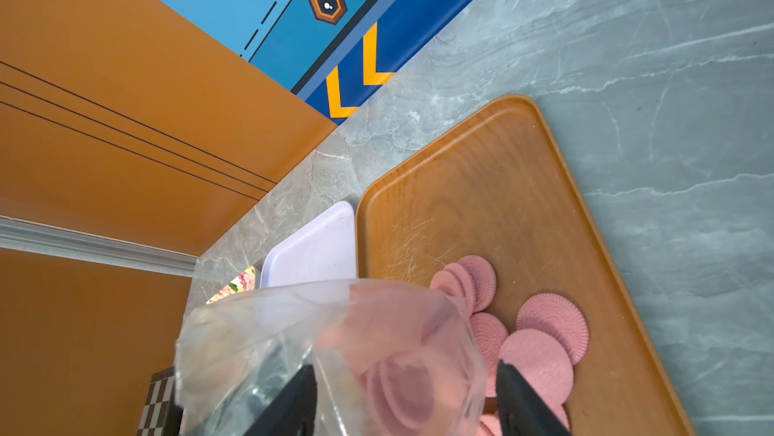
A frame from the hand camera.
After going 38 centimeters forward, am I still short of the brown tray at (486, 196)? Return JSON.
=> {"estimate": false}
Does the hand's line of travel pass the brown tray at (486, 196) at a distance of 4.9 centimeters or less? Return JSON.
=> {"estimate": false}
